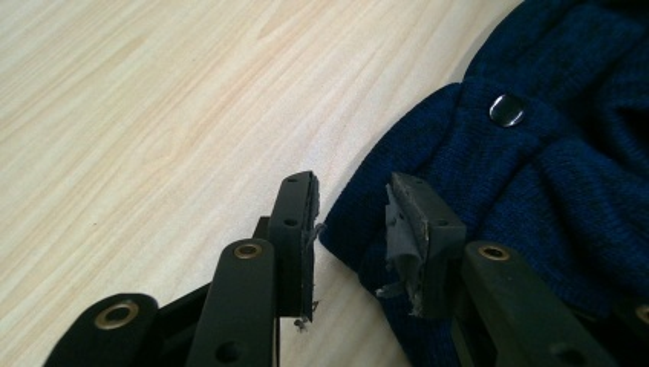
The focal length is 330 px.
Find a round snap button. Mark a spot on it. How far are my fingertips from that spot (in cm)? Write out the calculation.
Where the fingertips would meet: pixel (352, 205), depth ~ 11.4 cm
Round snap button: pixel (505, 110), depth ~ 13.6 cm
Forward = object depth - fingertip depth = 13.6 - 11.4 = 2.2 cm
Right of the fingertips ~ 6.5 cm
Down from the fingertips ~ -3.8 cm
Total distance = sqrt(forward**2 + right**2 + down**2) = sqrt(2.2**2 + 6.5**2 + (-3.8)**2) = 7.8 cm
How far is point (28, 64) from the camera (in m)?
0.19
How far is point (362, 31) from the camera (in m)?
0.17
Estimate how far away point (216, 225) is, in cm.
14.5
